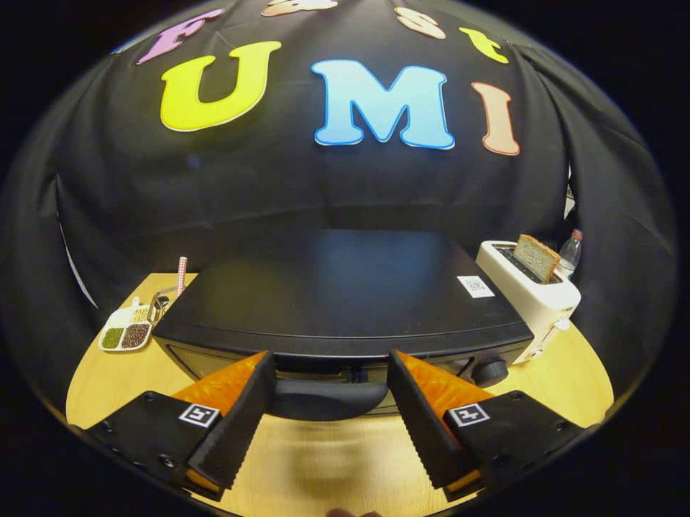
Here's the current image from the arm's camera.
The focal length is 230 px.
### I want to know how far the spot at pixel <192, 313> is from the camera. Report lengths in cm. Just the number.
15.5

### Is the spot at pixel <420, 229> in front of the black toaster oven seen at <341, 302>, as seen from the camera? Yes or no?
No

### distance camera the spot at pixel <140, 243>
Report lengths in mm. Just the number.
445

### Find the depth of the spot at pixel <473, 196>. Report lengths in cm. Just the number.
58.7

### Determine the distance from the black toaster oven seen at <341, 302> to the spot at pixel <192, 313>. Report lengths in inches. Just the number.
4.9

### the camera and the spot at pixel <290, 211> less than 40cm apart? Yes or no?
No

